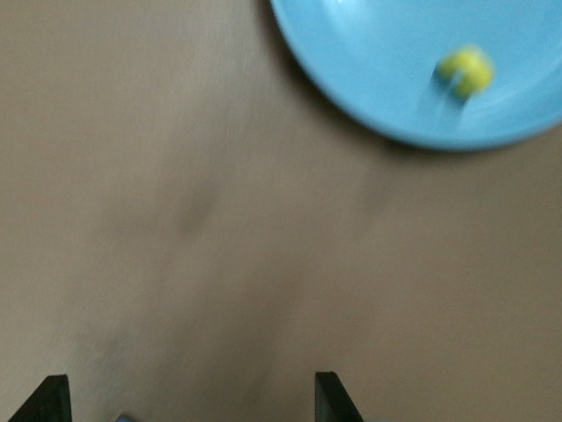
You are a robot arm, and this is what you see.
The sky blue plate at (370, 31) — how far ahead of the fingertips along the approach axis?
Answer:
2.8 inches
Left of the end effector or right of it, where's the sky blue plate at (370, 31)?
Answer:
right
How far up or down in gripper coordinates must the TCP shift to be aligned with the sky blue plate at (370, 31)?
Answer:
up 6.1 inches
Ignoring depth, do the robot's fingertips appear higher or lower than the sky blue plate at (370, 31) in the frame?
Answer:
lower
